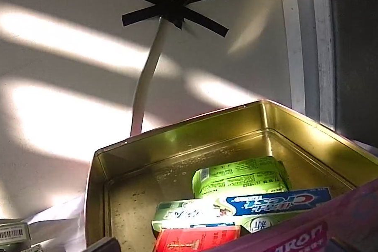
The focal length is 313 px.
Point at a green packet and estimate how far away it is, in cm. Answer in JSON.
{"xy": [241, 181], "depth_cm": 39.1}
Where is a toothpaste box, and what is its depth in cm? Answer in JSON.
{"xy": [279, 204], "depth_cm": 32.9}
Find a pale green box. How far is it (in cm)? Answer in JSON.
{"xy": [187, 212], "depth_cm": 34.3}
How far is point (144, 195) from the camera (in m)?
0.45
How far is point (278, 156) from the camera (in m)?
0.49
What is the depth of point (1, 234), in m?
0.33
